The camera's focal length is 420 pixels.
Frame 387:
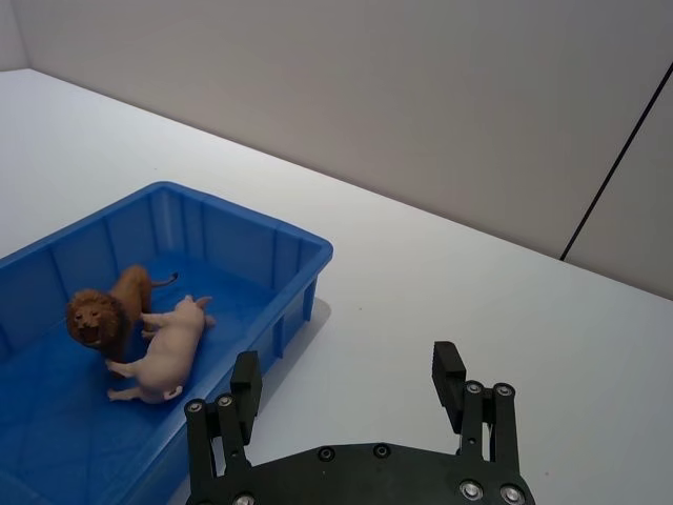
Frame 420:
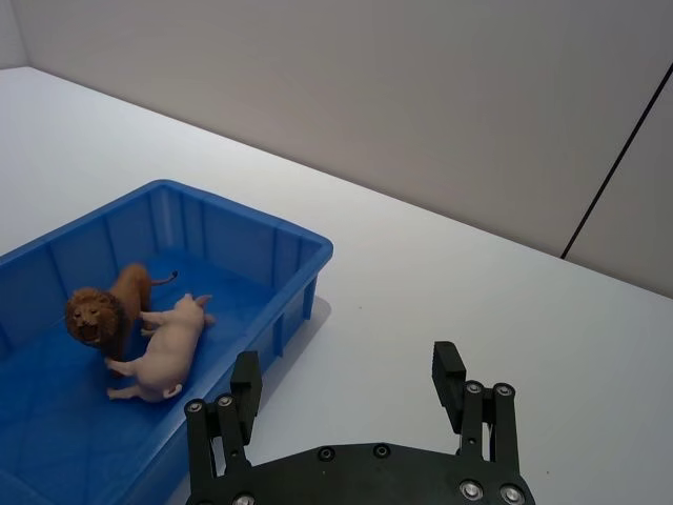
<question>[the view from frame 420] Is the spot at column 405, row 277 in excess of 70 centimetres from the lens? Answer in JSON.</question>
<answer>{"answer": false}</answer>
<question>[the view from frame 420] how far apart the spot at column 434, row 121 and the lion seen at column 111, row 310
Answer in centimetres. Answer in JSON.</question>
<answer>{"answer_cm": 40.0}</answer>
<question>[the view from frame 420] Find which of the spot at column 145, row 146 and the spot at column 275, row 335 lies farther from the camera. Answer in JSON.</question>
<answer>{"answer": "spot at column 145, row 146"}</answer>
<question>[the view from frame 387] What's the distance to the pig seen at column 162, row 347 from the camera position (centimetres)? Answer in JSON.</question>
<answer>{"answer_cm": 28.1}</answer>
